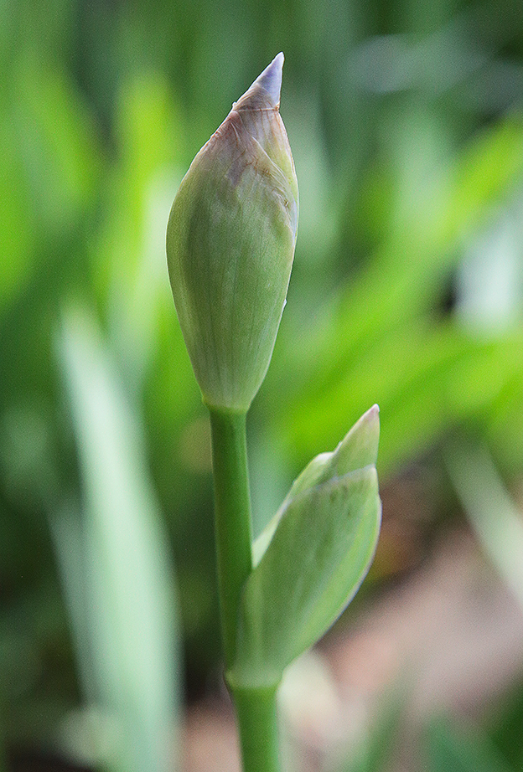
Operator: How far off is the purple bud tip at column 271, row 79 from whoever took this picture? Answer in mm.
Robot: ~192 mm
Operator: State how much farther from the camera the point at column 292, row 602 is than the bud sheath at column 235, row 244. Answer in mm.
Robot: ~29 mm
Operator: How far is the point at column 199, row 190 from me, looking through this camera? Answer in mm.
Robot: ~190 mm
Operator: Report the depth value at the point at column 245, row 591. Answer in mm.
Robot: ~215 mm
Operator: Along the viewing direction, how far away is the point at column 362, row 546? Answer in mm.
Robot: ~223 mm
